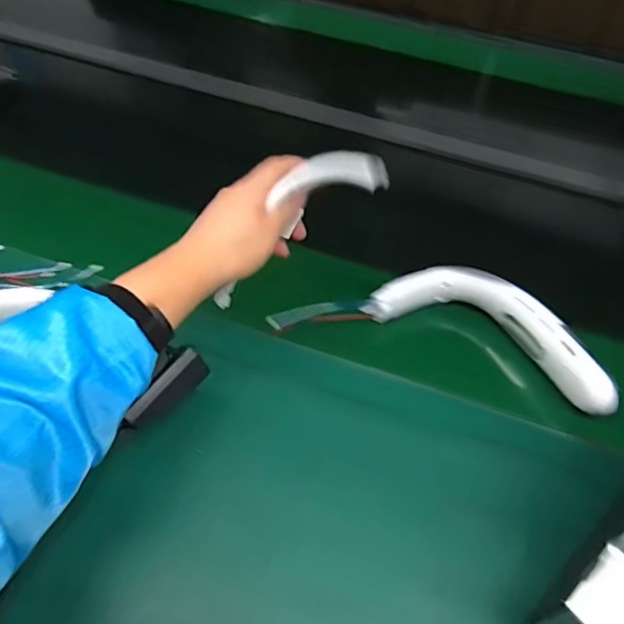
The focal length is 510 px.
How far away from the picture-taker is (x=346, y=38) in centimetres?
117.9

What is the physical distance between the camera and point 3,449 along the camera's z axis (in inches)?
11.12

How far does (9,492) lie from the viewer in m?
0.289

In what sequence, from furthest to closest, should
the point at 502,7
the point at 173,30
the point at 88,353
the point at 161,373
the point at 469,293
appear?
the point at 173,30 → the point at 502,7 → the point at 469,293 → the point at 161,373 → the point at 88,353

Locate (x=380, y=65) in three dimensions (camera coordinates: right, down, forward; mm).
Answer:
(164, -592, 1188)

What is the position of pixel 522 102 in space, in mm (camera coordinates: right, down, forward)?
(497, -495, 1154)

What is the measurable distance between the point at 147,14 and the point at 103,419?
1.375 meters

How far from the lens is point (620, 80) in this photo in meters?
1.034

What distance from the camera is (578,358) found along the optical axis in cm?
45.9

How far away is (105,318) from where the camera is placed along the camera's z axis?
338 mm

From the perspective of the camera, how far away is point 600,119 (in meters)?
1.102

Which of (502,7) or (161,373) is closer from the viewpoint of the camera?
(161,373)

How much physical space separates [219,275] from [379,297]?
0.613 ft

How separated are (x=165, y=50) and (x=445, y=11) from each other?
797mm

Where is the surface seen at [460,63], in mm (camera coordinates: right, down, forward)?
(350, -583, 1152)

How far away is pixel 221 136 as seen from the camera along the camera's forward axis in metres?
1.053

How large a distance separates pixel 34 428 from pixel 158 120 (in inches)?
33.34

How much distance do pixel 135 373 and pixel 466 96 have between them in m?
1.126

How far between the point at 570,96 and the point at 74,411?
47.49 inches

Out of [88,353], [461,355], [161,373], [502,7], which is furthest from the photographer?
[502,7]

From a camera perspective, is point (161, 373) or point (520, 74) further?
point (520, 74)

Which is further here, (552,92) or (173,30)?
(173,30)

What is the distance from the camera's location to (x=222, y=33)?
1355 mm
